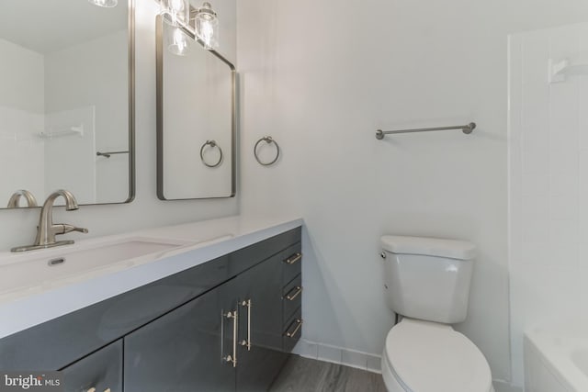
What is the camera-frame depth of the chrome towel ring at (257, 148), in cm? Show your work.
Opposite edges: (266, 135), (266, 166)
True size across the line of sight ≈ 21.0 cm
Size in the image = 166 - 135 = 31 px
Focal length ≈ 270 px
Distance = focal length · true size / size in the image = 270 · 21.0 / 31 = 182.9 cm
